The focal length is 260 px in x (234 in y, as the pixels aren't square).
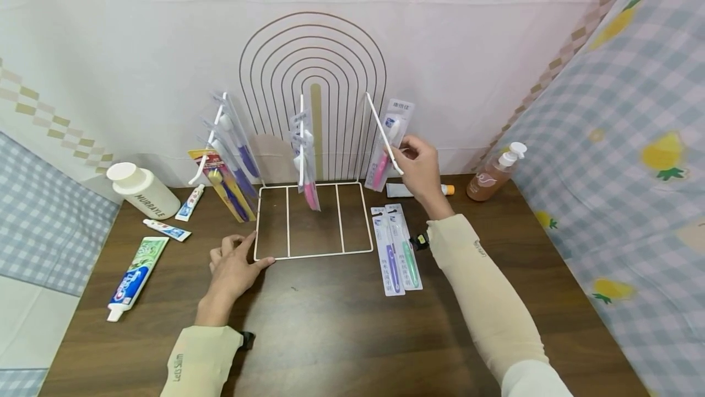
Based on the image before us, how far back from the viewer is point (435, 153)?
1.455 ft

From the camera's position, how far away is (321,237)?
23.50 inches

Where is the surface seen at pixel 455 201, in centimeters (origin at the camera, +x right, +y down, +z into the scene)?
(28.3, 0.9, 70.8)

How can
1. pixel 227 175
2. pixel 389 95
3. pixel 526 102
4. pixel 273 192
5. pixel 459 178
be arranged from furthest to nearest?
pixel 459 178
pixel 273 192
pixel 526 102
pixel 389 95
pixel 227 175

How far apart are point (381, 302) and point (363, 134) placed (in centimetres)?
38.0

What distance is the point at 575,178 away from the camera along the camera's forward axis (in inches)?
22.75

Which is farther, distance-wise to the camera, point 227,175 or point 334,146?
point 334,146

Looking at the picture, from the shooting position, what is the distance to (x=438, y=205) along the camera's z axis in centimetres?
42.2

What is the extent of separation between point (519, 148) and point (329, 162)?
1.344 feet

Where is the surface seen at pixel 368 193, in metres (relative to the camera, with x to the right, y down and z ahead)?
(0.045, -0.014, 0.675)

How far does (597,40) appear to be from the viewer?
440 mm

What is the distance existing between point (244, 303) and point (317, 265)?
0.519 ft

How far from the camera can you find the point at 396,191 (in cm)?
68.0

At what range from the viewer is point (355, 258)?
0.577 meters

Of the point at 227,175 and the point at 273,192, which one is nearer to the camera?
the point at 227,175

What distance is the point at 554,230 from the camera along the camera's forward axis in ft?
2.109

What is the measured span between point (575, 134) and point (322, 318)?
0.686m

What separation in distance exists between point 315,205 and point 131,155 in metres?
0.418

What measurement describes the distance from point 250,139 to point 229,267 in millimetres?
279

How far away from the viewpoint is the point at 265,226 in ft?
1.986

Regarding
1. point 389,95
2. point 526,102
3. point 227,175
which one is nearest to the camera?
point 227,175

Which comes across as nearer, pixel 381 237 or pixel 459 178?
pixel 381 237

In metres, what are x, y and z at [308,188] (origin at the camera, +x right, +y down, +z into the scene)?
(-0.076, -0.021, 0.477)
